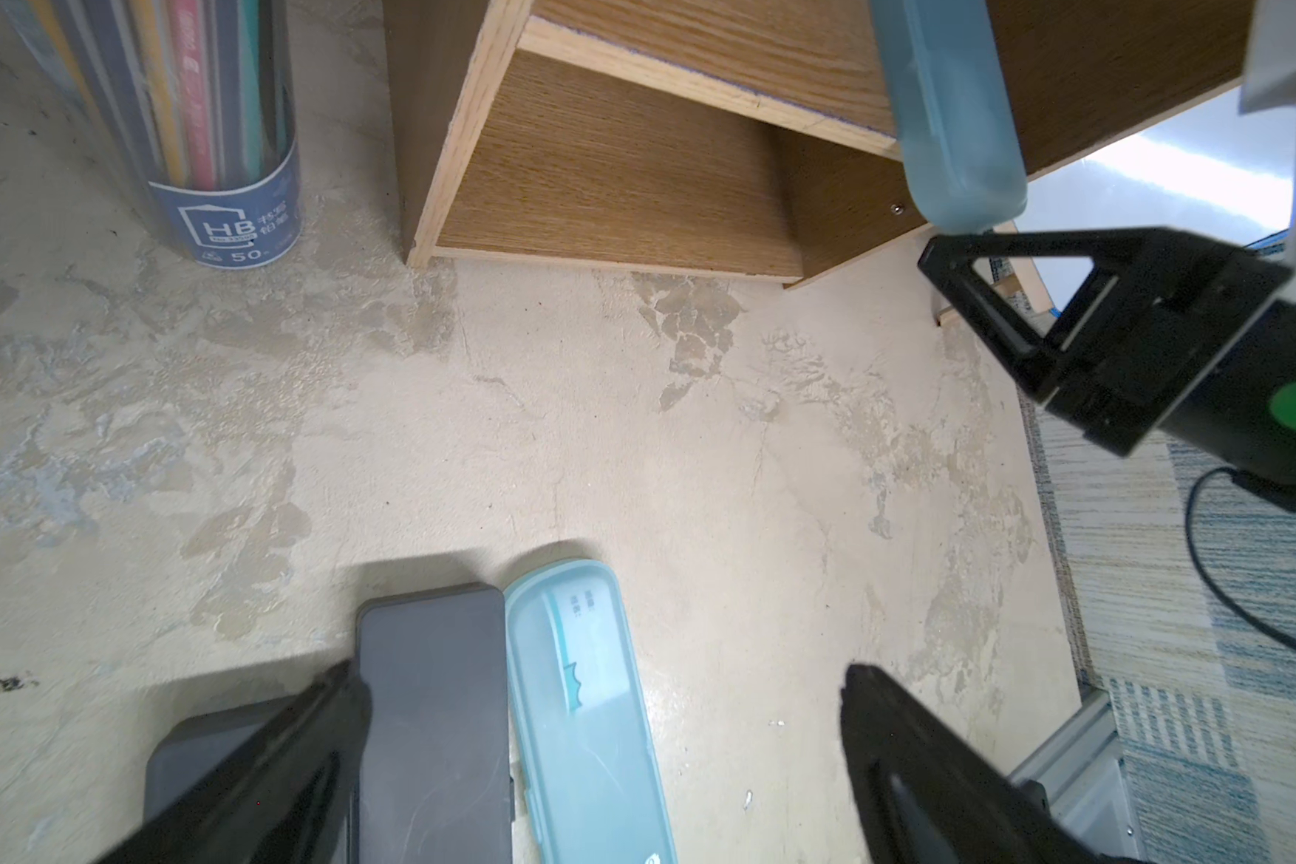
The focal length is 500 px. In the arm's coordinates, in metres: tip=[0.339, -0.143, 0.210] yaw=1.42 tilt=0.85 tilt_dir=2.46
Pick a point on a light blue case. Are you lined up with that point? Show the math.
Light blue case: pixel (595, 800)
Going straight down, the gripper lands at: (437, 598)
Error right in the picture ≈ 0.093 m
Error up in the picture ≈ -0.104 m
Picture right, in the arm's axes = (cos(yaw), sin(yaw)) = (cos(1.42), sin(1.42)) = (0.150, 0.989)
Picture up, in the arm's axes = (-sin(yaw), cos(yaw)) = (-0.989, 0.150)
Move = error right × picture right + error up × picture up = 0.093 × (0.150, 0.989) + (-0.104) × (-0.989, 0.150) = (0.117, 0.076) m
Target = tip + move = (0.339, -0.143) + (0.117, 0.076) = (0.456, -0.067) m
Length of the move = √(0.117² + 0.076²) = 0.140 m
Lined up (within 0.02 m)? 0.140 ≥ 0.02, so no
